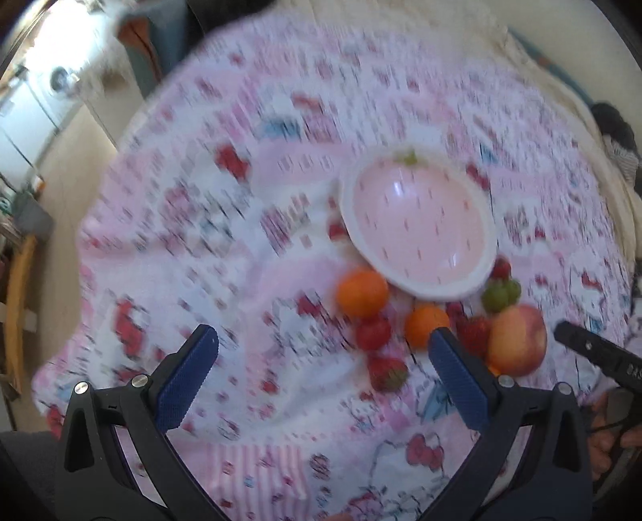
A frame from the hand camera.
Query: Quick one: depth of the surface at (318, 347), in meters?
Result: The surface at (318, 347) sits about 0.198 m away.
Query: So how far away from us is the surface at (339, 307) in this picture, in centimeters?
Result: Roughly 21.4 cm.
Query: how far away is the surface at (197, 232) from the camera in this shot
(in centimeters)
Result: I'd say 21.7 cm.
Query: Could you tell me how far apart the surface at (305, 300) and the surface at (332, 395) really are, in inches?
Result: It's about 3.3 in.
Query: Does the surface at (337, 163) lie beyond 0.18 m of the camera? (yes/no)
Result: Yes.
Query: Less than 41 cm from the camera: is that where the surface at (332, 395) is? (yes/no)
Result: Yes.
